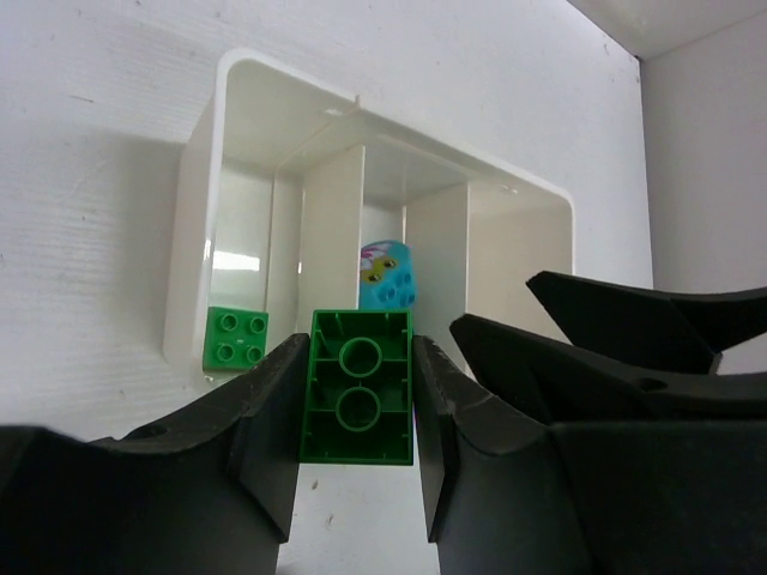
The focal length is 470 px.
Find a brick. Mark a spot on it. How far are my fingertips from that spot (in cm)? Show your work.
Where the fingertips would meet: pixel (367, 345), depth ≈ 14.9 cm
Brick: pixel (358, 413), depth ≈ 13.6 cm
Forward = object depth - fingertip depth = 13.6 - 14.9 = -1.3 cm
Right of the fingertips ≈ -0.2 cm
Down from the fingertips ≈ 1.9 cm
Total distance = sqrt(forward^2 + right^2 + down^2) = sqrt((-1.3)^2 + (-0.2)^2 + 1.9^2) = 2.3 cm
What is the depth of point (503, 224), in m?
0.375
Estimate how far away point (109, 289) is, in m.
0.232
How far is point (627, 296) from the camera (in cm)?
22.9
